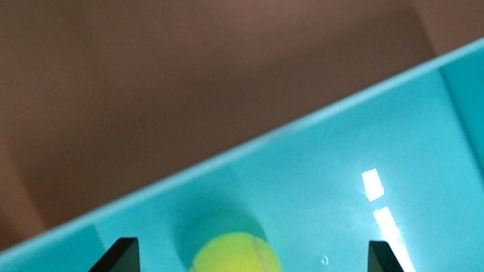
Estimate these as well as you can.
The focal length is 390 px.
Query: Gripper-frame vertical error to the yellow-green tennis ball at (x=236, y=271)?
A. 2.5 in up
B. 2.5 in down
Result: B
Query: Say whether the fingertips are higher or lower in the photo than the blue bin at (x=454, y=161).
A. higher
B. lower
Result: B
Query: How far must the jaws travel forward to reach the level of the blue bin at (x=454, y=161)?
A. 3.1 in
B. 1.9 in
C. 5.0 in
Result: C
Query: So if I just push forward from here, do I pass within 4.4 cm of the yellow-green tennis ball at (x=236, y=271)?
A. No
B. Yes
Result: A
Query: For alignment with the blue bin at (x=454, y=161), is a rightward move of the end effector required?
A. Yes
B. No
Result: A
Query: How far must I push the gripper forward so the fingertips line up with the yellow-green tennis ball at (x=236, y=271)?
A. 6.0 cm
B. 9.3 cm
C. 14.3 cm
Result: B
